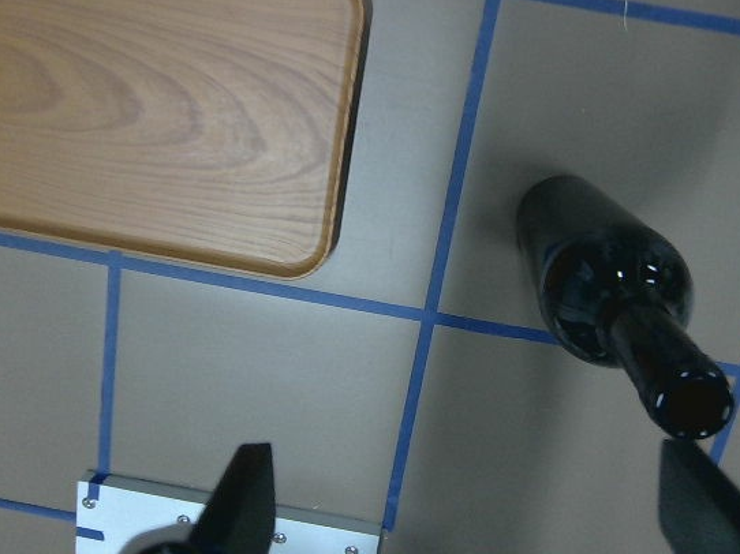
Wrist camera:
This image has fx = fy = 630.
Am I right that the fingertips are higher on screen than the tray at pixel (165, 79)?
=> No
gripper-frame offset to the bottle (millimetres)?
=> Right: 77 mm / up: 20 mm / forward: 127 mm
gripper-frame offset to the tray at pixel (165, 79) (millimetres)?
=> Left: 186 mm / up: 131 mm / forward: 296 mm
